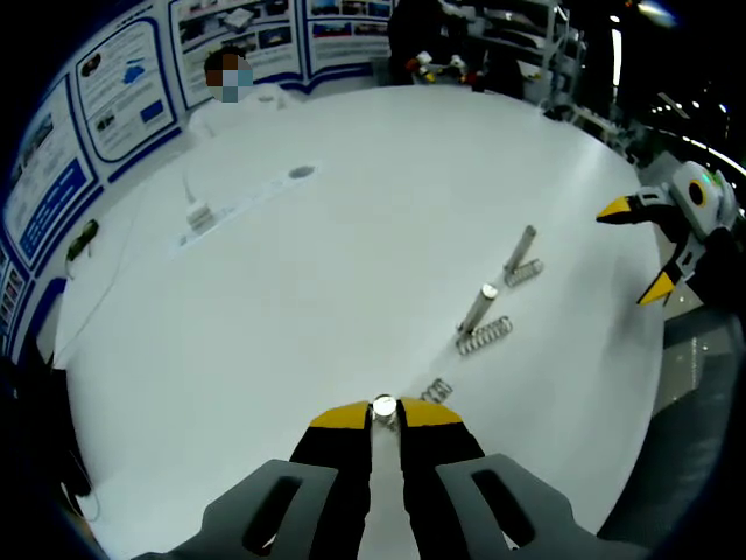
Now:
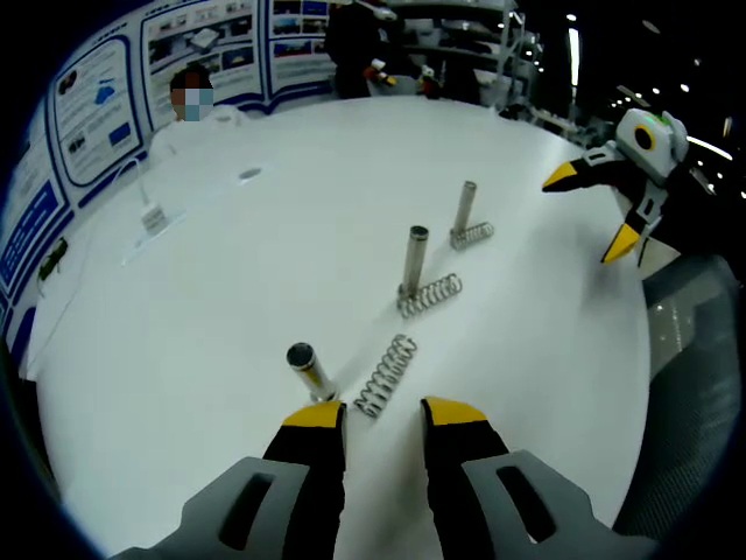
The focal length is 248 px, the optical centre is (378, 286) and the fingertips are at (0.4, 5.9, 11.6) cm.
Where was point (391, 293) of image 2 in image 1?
[450, 329]
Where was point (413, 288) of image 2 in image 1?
[471, 327]
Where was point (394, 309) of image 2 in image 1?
[452, 346]
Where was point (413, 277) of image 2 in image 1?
[474, 322]
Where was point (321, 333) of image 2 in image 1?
[374, 357]
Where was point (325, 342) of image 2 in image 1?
[379, 366]
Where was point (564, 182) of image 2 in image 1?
[616, 216]
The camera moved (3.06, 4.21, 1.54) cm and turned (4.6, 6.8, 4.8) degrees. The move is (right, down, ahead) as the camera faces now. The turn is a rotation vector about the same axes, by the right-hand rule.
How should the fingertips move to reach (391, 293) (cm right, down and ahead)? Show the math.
Same point in image 1: (450, 329)
Lens distortion: small
Without the rotation = (450, 329) rotated by (-4.6, -6.8, -4.8) degrees = (424, 343)
Shift in y = 343 - 293 = 50 px
Pixels from centre = 343 - 286 = 57 px
Depth = (focal length * move down - pixels from centre * move ahead) / shift = (248 * 4.21 - 57 * 1.54) / 50 = (1044.08 - 87.78) / 50 = 956.3 / 50 = 19.1 cm
Right of the camera = (x - centre x) * depth / focal length = (391 - 378) * 19.1 / 248 = 1.0 cm
Down from the camera = (y - centre y) * depth / focal length = (293 - 286) * 19.1 / 248 = 0.5 cm
Offset = (right, down, depth) - fingertips = (1.0, 0.5, 19.1) - (0.4, 5.9, 11.6) = (0.6, -5.4, 7.5) cm
Between the fingers? no
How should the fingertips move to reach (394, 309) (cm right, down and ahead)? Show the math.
Same point in image 1: (452, 346)
Lens distortion: small
Without the rotation = (452, 346) rotated by (-4.6, -6.8, -4.8) degrees = (428, 360)
Shift in y = 360 - 309 = 51 px
Pixels from centre = 360 - 286 = 74 px
Depth = (focal length * move down - pixels from centre * move ahead) / shift = (248 * 4.21 - 74 * 1.54) / 51 = (1044.08 - 113.96) / 51 = 930.12 / 51 = 18.2 cm
Right of the camera = (x - centre x) * depth / focal length = (394 - 378) * 18.2 / 248 = 1.2 cm
Down from the camera = (y - centre y) * depth / focal length = (309 - 286) * 18.2 / 248 = 1.7 cm
Offset = (right, down, depth) - fingertips = (1.2, 1.7, 18.2) - (0.4, 5.9, 11.6) = (0.8, -4.2, 6.6) cm
Between the fingers? no
